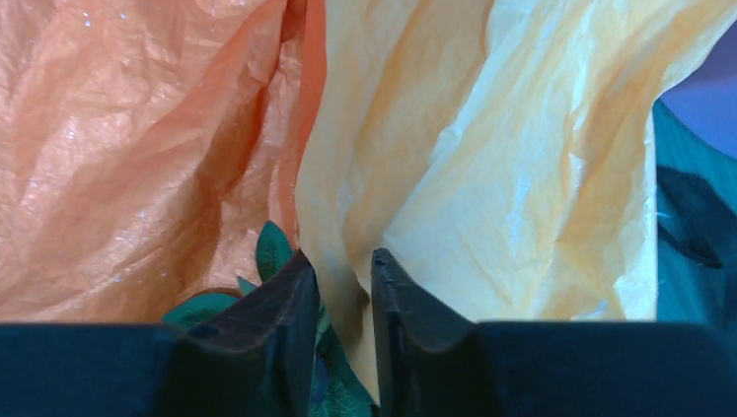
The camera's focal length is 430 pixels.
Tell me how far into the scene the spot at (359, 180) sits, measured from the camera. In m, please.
around 0.15 metres
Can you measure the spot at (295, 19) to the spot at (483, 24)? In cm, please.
around 8 centimetres
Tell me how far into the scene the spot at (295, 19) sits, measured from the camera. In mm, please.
around 173 millimetres
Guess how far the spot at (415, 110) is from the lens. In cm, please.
around 15 centimetres
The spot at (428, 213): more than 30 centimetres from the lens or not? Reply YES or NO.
NO
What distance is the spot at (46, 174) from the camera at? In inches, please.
around 6 inches
